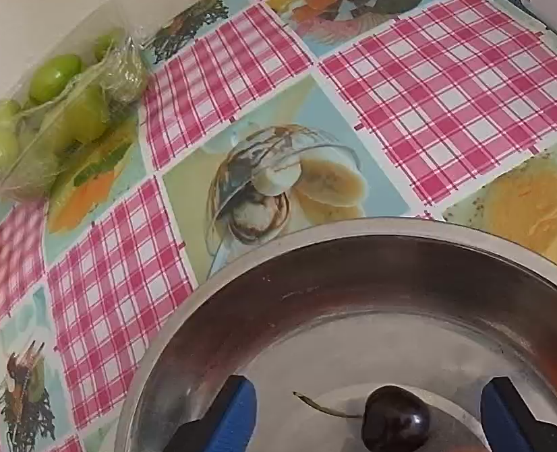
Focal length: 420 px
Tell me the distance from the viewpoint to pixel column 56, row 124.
288 millimetres
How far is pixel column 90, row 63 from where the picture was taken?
346 millimetres
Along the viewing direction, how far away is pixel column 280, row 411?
172 millimetres
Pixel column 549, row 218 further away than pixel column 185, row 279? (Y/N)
N
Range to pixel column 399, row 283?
161 millimetres
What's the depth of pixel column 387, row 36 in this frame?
237 millimetres
